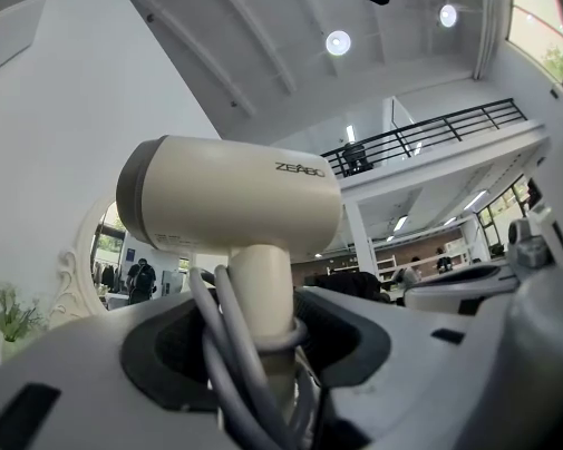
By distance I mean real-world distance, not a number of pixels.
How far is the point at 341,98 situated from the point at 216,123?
146.66 inches

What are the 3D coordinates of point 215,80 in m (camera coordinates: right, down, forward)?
(-1.596, -3.743, 3.193)

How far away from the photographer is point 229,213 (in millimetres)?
83

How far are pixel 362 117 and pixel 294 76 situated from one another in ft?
7.849

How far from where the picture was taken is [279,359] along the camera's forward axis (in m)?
0.082

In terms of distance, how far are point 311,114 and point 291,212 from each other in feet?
17.445

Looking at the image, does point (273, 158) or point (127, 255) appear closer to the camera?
point (273, 158)

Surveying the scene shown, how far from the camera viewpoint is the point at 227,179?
0.083 metres

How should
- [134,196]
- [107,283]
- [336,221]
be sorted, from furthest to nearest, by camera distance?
[107,283] → [336,221] → [134,196]

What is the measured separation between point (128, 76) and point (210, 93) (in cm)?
413.5

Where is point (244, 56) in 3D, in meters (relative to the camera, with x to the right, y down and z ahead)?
(-0.757, -4.183, 2.895)

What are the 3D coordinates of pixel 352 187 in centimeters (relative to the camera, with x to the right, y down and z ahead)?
(131.4, -65.5, 296.7)

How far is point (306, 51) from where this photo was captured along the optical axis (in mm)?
3016

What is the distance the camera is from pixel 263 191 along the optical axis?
0.089 m

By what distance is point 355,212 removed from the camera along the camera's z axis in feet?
9.249

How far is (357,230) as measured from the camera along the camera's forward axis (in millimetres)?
2712

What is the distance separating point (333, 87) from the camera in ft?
12.197

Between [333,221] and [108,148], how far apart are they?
0.826 meters

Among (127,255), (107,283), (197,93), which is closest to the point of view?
(107,283)

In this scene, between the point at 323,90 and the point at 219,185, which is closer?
the point at 219,185

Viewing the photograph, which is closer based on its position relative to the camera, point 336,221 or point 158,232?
point 158,232

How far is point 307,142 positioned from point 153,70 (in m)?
4.934

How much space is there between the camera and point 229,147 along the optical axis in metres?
0.089
